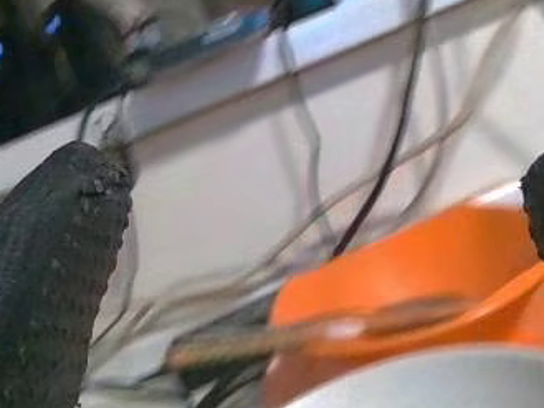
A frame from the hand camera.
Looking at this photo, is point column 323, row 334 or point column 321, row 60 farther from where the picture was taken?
point column 321, row 60

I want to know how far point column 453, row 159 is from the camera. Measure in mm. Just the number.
589

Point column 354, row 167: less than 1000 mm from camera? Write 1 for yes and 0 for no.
1

